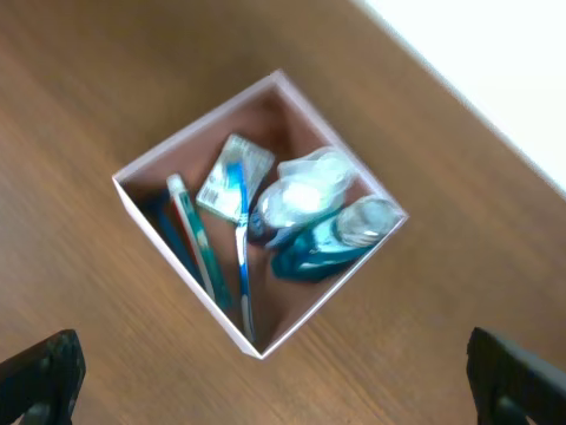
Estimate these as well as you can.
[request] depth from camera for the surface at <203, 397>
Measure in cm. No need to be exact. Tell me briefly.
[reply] In this image, the depth of the surface at <203, 397> is roughly 36 centimetres.
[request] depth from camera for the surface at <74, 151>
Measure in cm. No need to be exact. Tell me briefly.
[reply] In this image, the depth of the surface at <74, 151> is roughly 40 centimetres.
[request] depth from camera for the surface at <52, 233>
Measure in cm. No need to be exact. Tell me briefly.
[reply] In this image, the depth of the surface at <52, 233> is roughly 37 centimetres.
